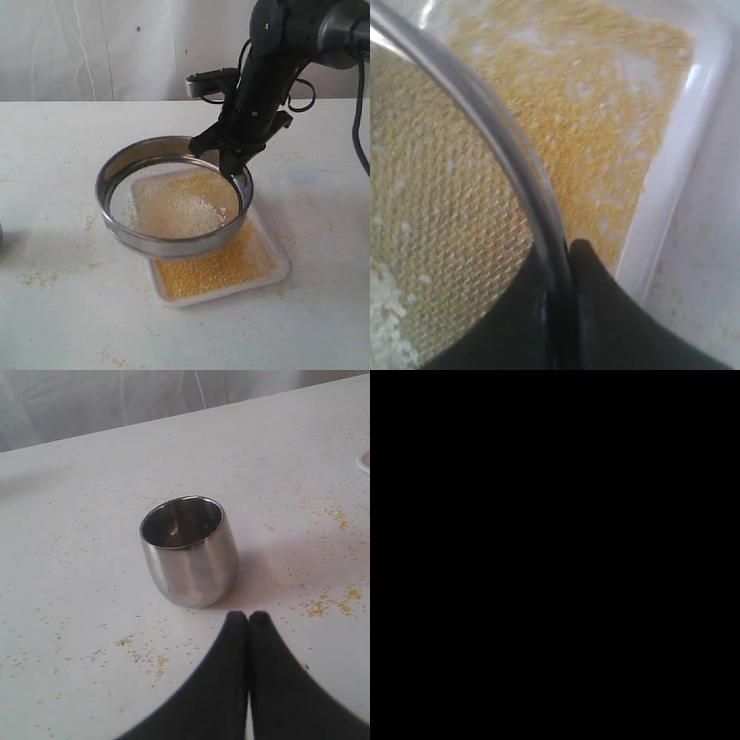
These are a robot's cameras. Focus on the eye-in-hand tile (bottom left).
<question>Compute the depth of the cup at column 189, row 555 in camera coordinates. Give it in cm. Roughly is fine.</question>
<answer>About 27cm.</answer>
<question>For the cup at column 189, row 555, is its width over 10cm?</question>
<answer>No.</answer>
